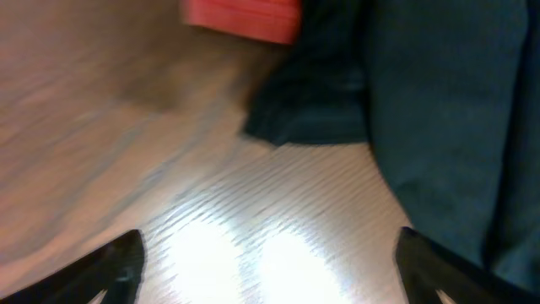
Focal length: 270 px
Operator question: is the black fabric @ [441, 100] on the right of the gripper? Answer yes or no. yes
In the approach direction, what's the distance between the fingertips and the black fabric @ [441, 100]? Tell me briefly. Approximately 3.1 in.
In image space from the wrist cam, does the gripper go up or down toward the black fabric @ [441, 100]? Tell me briefly. Direction: up.
